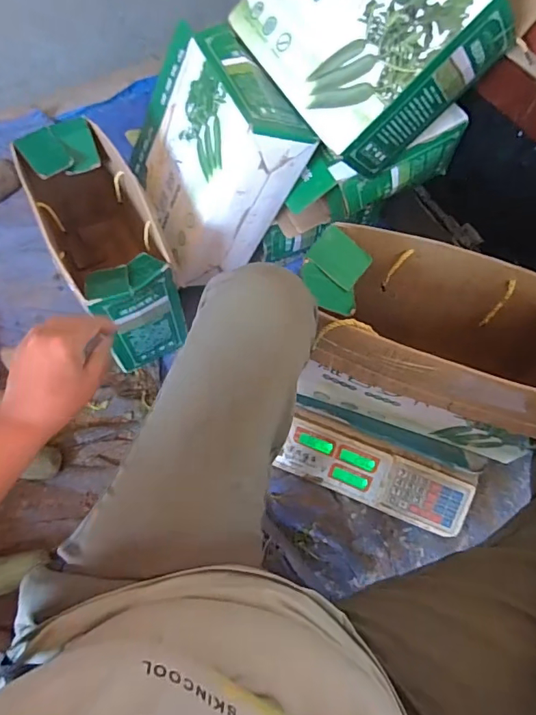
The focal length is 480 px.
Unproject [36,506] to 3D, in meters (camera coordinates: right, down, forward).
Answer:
(-0.381, 0.241, 0.795)

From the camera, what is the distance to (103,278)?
70.2cm

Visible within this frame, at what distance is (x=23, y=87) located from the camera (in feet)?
3.516

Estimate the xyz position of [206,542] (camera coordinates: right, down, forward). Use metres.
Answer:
(-0.053, 0.154, 0.414)

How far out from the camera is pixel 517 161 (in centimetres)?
77.8

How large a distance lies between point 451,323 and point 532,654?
0.412 meters

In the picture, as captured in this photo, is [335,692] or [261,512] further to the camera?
[261,512]

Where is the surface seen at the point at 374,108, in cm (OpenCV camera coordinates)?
(14.2, -33.4, 61.2)

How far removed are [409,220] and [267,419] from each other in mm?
753

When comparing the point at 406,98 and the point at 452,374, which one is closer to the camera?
the point at 452,374

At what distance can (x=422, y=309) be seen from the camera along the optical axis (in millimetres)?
712

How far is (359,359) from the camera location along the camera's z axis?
0.580 metres

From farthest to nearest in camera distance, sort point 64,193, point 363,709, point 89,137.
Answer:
point 64,193 → point 89,137 → point 363,709

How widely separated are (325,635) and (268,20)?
792mm

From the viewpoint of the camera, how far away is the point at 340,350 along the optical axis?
0.586 m

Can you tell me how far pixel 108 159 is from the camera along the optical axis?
81.2 cm

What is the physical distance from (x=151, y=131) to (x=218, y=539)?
0.769 metres

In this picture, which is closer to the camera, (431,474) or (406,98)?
(406,98)

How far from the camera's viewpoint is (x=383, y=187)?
80.1cm

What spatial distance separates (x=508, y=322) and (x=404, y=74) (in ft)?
1.156

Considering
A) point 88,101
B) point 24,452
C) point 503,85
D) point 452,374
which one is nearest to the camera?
point 24,452

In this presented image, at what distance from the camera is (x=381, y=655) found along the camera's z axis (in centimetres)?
43.7

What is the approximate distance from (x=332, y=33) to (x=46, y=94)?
812 millimetres
